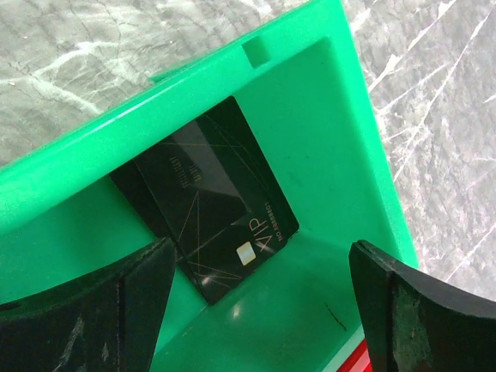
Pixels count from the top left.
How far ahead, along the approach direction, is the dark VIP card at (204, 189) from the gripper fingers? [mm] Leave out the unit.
25

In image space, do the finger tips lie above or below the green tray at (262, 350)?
above

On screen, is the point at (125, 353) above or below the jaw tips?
below

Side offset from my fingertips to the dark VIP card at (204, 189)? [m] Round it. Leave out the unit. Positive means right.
-0.03

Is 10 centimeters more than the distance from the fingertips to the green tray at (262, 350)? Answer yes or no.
yes

